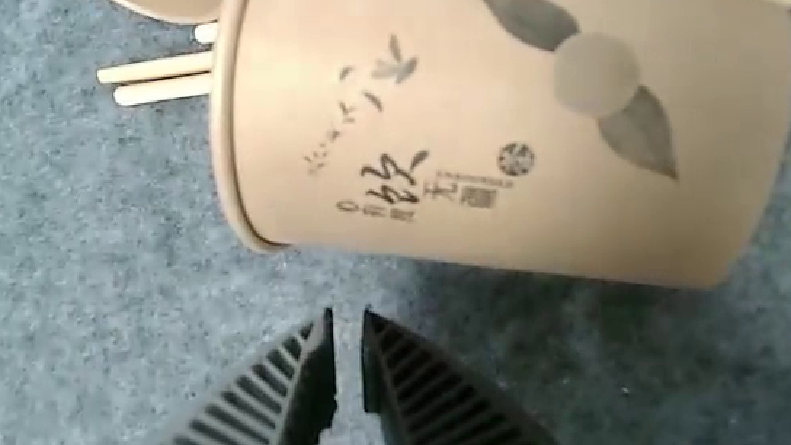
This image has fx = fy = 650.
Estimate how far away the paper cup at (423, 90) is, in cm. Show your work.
Real size ≈ 8.1 cm
Edges: (213, 53), (781, 154)
Apparent size = √((781 − 213)² + (154 − 53)²) = 577 px
Depth = focal length × real size / apparent size = 650 × 8.1 / 577 = 9.1 cm
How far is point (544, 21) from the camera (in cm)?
9.1
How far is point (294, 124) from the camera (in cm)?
9.5
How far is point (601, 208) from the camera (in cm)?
9.4
